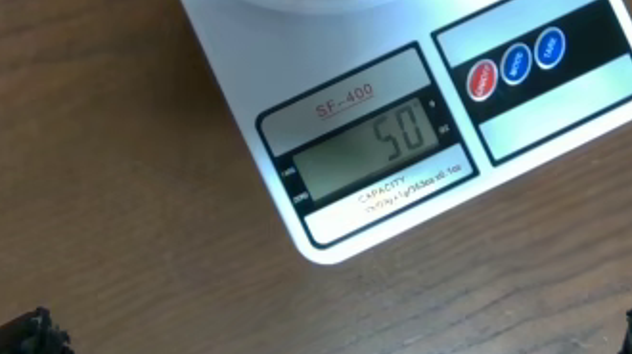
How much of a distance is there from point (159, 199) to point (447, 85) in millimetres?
122

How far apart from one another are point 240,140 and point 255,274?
0.175 feet

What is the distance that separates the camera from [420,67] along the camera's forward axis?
22.9 centimetres

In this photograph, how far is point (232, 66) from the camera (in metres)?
0.23

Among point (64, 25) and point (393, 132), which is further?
point (64, 25)

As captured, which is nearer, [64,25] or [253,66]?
[253,66]

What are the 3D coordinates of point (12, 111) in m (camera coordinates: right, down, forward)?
(-0.124, -0.027, 0.259)

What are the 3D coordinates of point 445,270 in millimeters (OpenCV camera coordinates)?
(51, 36, 244)

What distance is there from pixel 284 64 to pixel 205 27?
32mm

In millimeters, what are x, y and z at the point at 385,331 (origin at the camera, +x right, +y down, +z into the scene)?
(27, 60, 244)

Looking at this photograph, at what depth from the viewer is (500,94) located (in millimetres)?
229

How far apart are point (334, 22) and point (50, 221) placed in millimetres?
138

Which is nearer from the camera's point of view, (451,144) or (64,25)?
(451,144)

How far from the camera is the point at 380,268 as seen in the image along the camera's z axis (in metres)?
0.25

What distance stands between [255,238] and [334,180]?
0.04 meters

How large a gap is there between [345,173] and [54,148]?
121 mm

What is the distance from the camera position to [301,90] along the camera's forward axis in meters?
0.23

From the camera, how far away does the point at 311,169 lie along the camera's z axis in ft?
0.76

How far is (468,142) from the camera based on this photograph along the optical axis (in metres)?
0.23

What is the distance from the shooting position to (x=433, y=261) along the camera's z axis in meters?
0.24

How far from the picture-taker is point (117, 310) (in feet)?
0.82
